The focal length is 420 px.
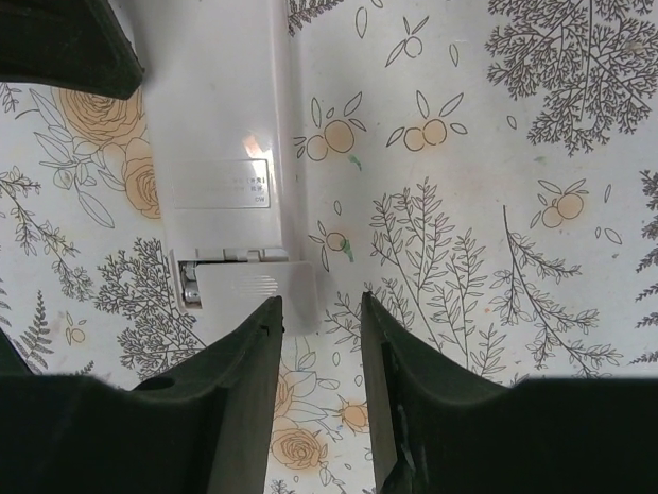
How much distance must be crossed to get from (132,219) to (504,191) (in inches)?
6.20

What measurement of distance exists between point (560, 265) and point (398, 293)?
67 mm

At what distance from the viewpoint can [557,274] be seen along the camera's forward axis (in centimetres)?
17.2

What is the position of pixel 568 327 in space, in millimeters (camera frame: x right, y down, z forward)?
(103, 35, 178)

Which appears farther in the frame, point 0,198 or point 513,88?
point 0,198

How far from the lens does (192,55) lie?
0.142 metres

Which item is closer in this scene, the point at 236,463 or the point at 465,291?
the point at 236,463

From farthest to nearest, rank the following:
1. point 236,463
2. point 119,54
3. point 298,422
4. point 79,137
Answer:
point 298,422, point 79,137, point 119,54, point 236,463

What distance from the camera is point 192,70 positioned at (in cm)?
14.4

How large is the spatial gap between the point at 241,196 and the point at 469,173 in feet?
0.290

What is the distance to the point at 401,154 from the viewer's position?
0.164 metres

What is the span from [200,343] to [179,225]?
6.6cm

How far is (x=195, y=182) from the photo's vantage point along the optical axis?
0.156 meters

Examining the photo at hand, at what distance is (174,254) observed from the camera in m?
0.167

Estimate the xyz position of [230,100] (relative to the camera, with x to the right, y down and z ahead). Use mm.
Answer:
(-34, -51, 146)

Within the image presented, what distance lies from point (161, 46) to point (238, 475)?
136 millimetres

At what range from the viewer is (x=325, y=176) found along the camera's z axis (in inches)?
6.66

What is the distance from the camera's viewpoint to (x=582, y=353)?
181 mm

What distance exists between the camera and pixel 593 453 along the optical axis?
0.031 m

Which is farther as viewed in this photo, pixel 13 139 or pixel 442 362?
pixel 13 139

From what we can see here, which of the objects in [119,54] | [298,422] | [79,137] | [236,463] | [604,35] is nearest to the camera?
[236,463]

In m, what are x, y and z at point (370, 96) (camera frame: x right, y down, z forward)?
(0.016, -0.057, 0.158)

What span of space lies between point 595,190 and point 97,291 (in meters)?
0.221
